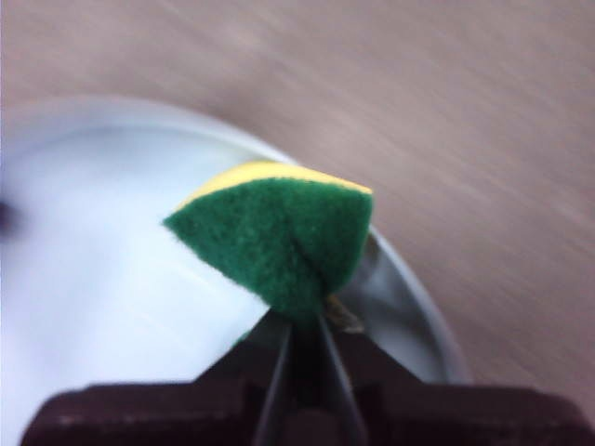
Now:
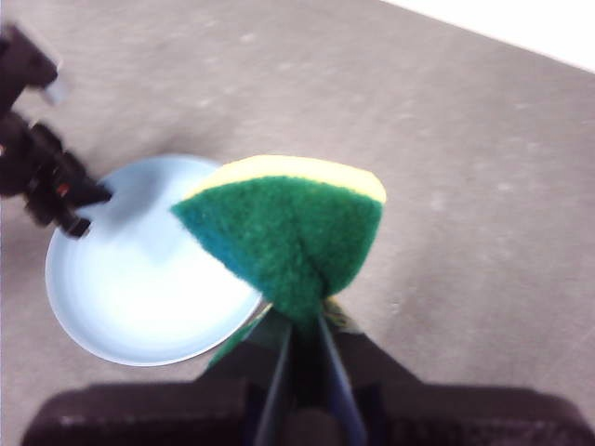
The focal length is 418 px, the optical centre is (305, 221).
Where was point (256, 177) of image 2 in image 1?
moved
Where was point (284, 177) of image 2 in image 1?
moved
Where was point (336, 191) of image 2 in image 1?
moved
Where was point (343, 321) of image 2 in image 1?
on the gripper
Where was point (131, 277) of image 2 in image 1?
[143, 288]
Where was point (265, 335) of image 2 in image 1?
on the gripper
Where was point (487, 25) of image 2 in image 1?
out of view
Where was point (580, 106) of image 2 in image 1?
out of view
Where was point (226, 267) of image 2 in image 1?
moved
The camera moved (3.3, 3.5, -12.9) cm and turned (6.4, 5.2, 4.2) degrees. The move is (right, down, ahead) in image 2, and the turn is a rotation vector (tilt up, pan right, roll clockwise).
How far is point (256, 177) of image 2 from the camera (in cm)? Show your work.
In image 1: it moved, so can't triangulate
Depth ≈ 10.3 cm
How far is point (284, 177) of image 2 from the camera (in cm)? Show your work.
In image 1: it moved, so can't triangulate
Depth ≈ 10.3 cm
